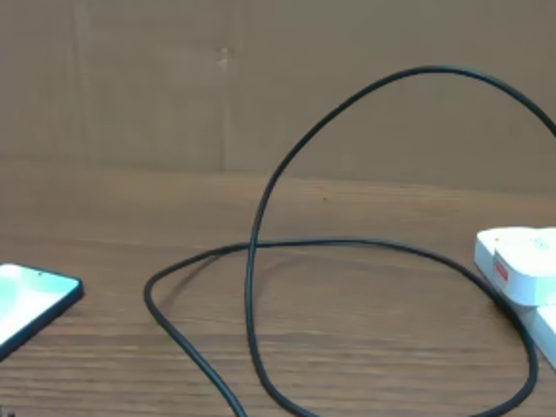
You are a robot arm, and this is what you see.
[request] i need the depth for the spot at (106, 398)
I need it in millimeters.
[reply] 363 mm
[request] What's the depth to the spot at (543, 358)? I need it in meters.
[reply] 0.38 m
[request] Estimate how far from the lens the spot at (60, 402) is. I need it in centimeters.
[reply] 36 cm
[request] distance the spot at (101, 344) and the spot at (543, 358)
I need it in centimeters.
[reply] 28 cm
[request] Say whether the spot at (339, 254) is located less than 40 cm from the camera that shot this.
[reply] No
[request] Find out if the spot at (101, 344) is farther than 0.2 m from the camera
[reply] Yes
